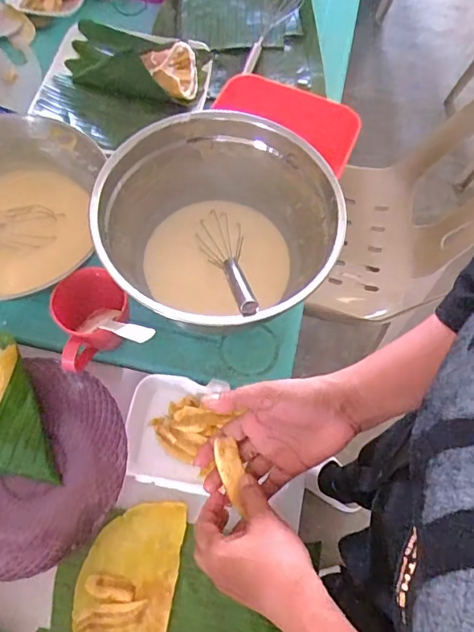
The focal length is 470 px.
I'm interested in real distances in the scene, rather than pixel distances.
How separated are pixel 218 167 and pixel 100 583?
1.554 feet

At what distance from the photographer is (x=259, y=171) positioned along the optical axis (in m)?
0.568

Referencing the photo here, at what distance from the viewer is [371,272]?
1.013 m

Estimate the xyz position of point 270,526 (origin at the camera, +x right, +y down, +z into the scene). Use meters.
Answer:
(0.026, 0.161, 0.359)

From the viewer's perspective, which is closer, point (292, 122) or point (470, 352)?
point (470, 352)

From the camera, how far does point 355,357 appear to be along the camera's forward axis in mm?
1302

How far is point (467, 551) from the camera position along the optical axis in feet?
0.644

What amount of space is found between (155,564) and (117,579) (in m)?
0.038

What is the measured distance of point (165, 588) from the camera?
46.5cm

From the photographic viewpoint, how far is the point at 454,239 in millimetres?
934

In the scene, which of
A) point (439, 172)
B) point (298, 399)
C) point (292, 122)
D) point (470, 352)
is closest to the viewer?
point (470, 352)

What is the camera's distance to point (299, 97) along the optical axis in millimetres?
651

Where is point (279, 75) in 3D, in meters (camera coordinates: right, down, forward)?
(0.067, -0.383, 0.747)

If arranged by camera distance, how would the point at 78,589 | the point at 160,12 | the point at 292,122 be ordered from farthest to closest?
the point at 160,12 > the point at 292,122 > the point at 78,589

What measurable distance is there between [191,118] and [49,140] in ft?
0.633

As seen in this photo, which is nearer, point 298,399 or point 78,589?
point 298,399

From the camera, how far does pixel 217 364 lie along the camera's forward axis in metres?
0.559

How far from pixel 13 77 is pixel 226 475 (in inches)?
26.05

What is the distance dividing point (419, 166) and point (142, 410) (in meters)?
0.836

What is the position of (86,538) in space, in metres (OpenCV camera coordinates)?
(-0.144, 0.213, 0.448)

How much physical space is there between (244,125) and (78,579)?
0.509m

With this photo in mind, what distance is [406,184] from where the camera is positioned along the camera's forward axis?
105.4 centimetres

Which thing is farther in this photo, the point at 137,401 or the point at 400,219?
the point at 400,219
